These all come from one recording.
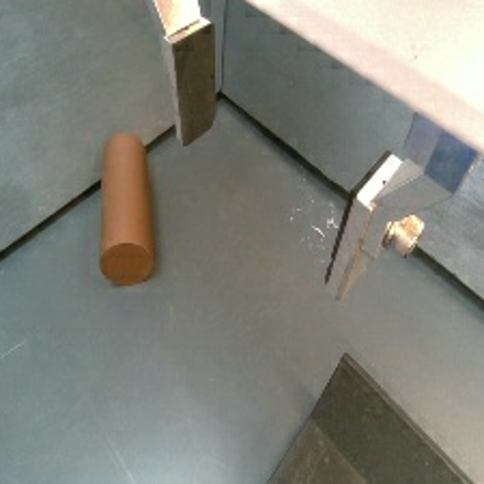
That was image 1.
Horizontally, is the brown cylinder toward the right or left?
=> left
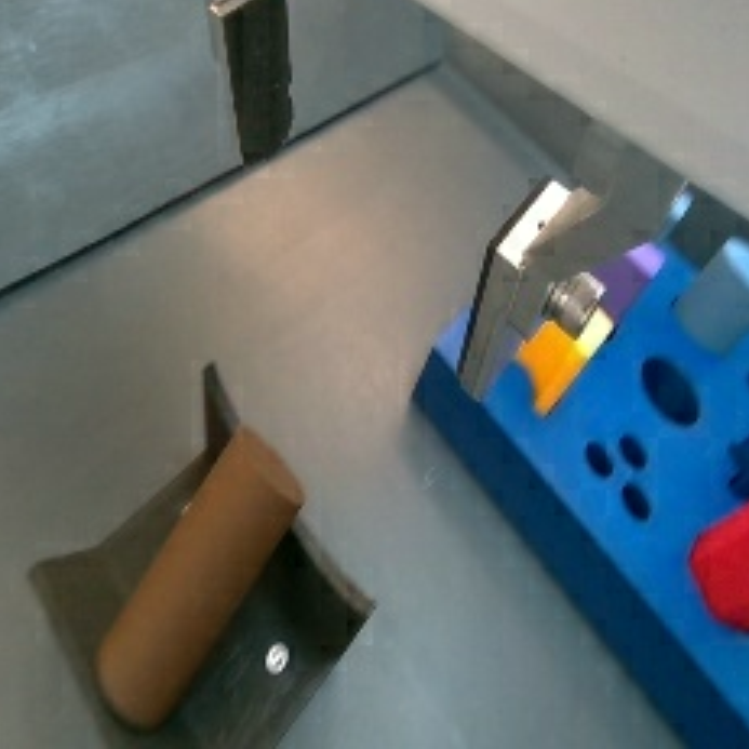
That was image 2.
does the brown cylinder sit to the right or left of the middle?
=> left
